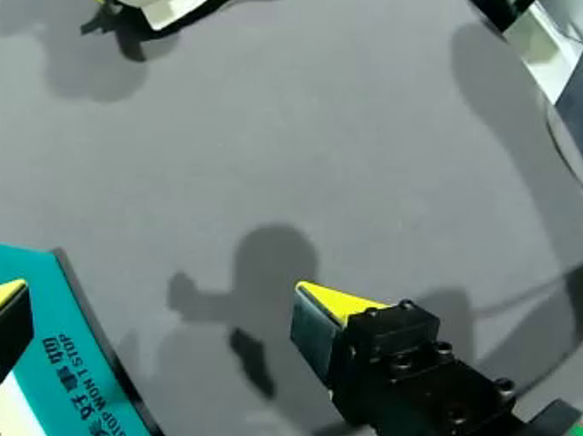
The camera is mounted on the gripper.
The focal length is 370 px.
Input: What's the distance between the point at 174,426 and the point at 423,43 (centimetres)?
Output: approx. 48.2 centimetres
Input: What is the depth value of the point at 260,48 (centimetres)?
Output: approx. 35.5 centimetres
Input: In the actual world, the point at 104,186 is how far from the point at 365,57 (centimetres)?
Output: approx. 30.7 centimetres
Input: The point at 423,43 is how far from the camera (centimetres)?
Output: approx. 38.5 centimetres
Input: Can you tell how far the point at 112,28 is from the camera (centimetres)?
Output: approx. 33.6 centimetres
Input: What's the z-distance of the point at 52,138 from the camera (centimetres)?
Output: approx. 30.8 centimetres
